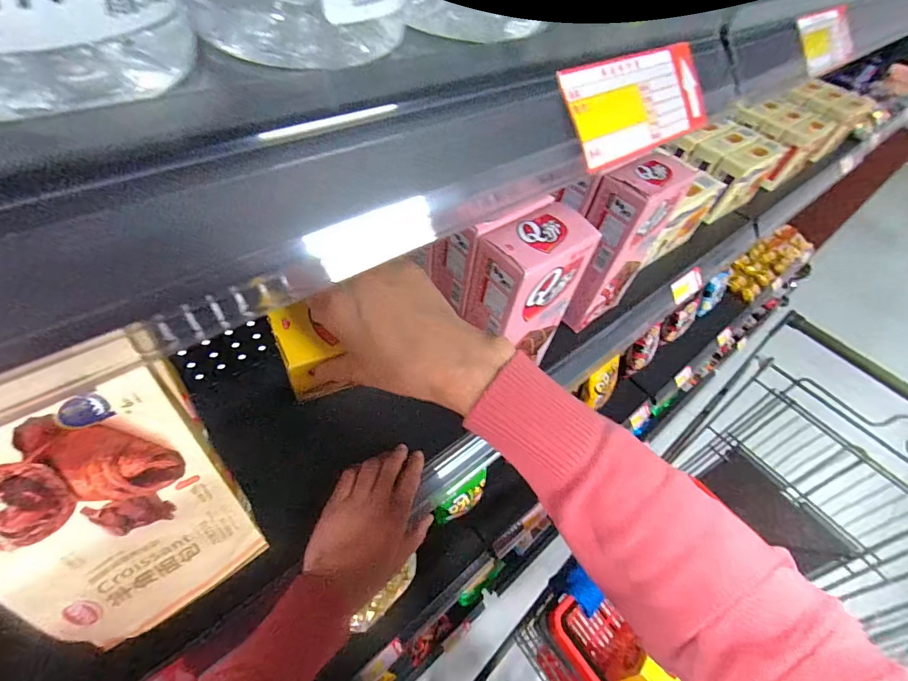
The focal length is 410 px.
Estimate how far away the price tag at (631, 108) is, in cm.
17.5
